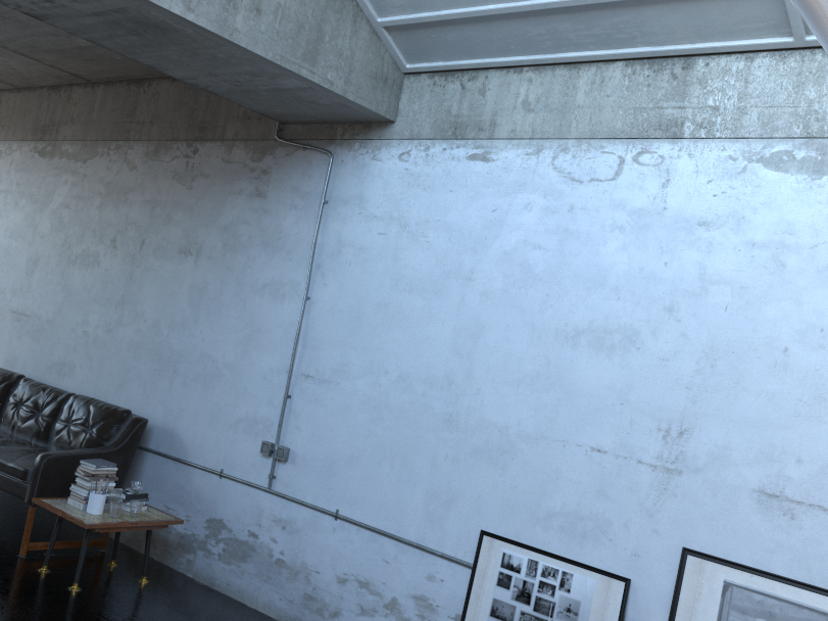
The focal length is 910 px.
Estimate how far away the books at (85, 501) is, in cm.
625.6
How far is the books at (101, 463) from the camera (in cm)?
630.3
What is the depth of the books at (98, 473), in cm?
628.4
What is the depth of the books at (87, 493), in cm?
627.8
